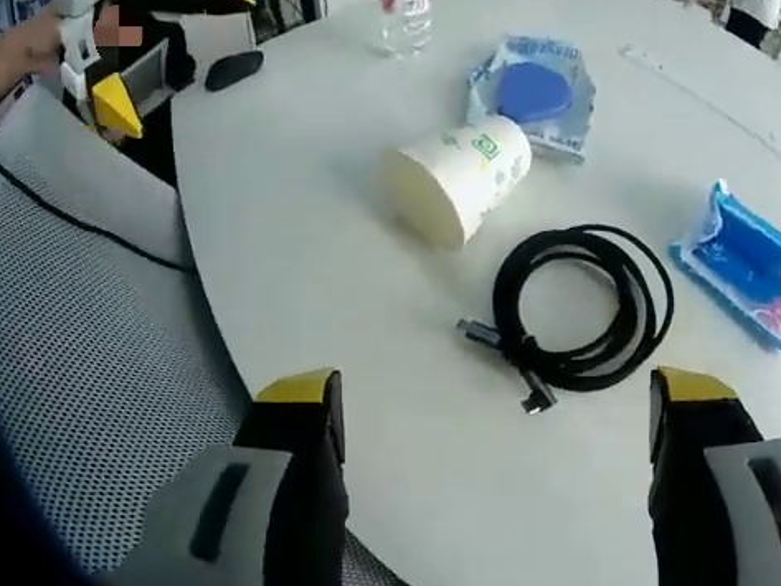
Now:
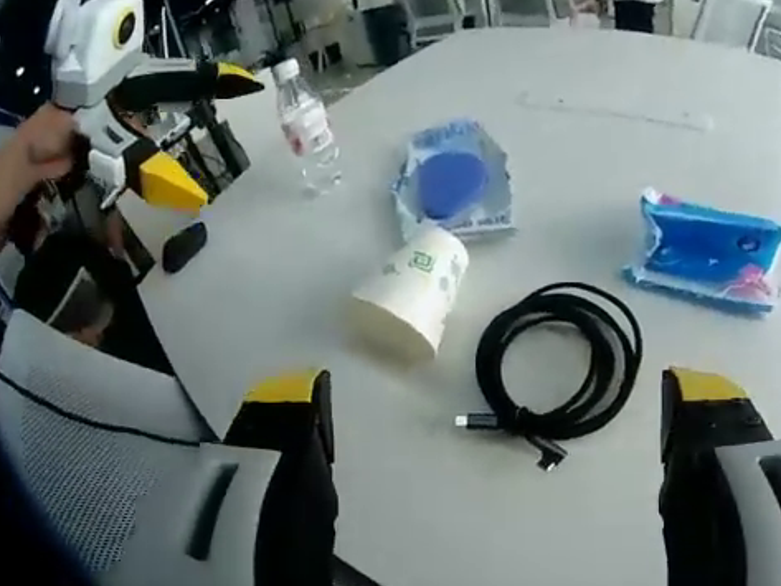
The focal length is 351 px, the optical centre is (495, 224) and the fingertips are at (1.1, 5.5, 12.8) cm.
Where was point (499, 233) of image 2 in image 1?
[567, 156]
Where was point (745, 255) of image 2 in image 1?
out of view
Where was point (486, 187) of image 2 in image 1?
[566, 110]
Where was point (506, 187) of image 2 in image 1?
[586, 117]
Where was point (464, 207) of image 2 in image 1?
[539, 119]
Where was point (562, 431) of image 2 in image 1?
[559, 378]
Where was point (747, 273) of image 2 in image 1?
[779, 304]
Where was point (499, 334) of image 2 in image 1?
[532, 253]
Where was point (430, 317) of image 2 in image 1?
[472, 205]
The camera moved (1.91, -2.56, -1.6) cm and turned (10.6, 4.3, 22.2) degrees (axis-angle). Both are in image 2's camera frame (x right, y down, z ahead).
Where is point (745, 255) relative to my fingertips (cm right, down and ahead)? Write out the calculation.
Same point in image 1: out of view, so can't triangulate
Depth ≈ 22.9 cm
Right of the camera ≈ 20.1 cm
Down from the camera ≈ 2.4 cm
Offset = (right, down, depth) − fingertips = (20.1, 2.4, 22.9) − (1.1, 5.5, 12.8) = (19.0, -3.1, 10.1) cm
If I closed now, would that point be between the fingertips? no
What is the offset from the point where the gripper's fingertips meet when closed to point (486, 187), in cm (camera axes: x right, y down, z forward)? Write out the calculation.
Same point in image 1: (566, 110)
Lens distortion: too large to triangulate
Depth ≈ 35.6 cm
Right of the camera = (x − centre x) × depth ÷ focal length = (486 − 495) × 35.6 ÷ 351 = -0.9 cm
Down from the camera = (y − centre y) × depth ÷ focal length = (187 − 224) × 35.6 ÷ 351 = -3.8 cm
Offset = (right, down, depth) − fingertips = (-0.9, -3.8, 35.6) − (1.1, 5.5, 12.8) = (-2.0, -9.3, 22.8) cm
If I closed now, would that point be between the fingertips? no
